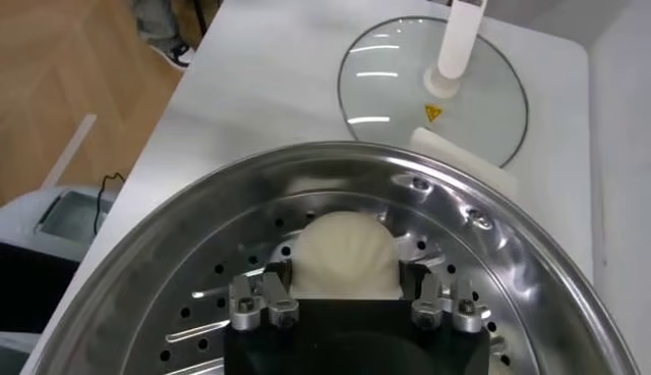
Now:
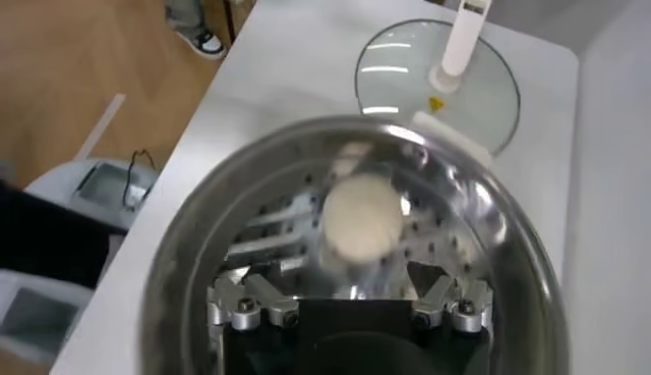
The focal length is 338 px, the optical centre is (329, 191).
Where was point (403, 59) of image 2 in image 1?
[392, 63]
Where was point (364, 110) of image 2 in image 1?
[350, 121]
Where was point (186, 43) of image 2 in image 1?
[162, 57]
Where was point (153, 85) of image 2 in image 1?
[126, 103]
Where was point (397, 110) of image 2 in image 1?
[388, 119]
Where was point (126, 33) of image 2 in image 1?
[96, 49]
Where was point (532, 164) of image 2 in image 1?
[548, 176]
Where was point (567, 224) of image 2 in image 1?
[594, 245]
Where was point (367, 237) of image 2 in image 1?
hidden
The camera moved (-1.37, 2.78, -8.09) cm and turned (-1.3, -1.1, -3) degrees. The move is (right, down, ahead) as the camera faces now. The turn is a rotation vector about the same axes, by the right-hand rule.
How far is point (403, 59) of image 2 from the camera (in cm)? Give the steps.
In image 1: (392, 63)
Lens distortion: small
With the camera's turn undone = (392, 63) rotated by (1.3, 1.1, 3) degrees = (406, 57)
Shift in x = 406 - 403 = 3 px, too small to triangulate
Estimated depth ≈ 58.6 cm
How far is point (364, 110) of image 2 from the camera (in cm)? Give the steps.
In image 1: (350, 121)
Lens distortion: small
With the camera's turn undone = (350, 121) rotated by (1.3, 1.1, 3) degrees = (361, 114)
Shift in y = 114 - 110 = 4 px, too small to triangulate
Estimated depth ≈ 54.7 cm
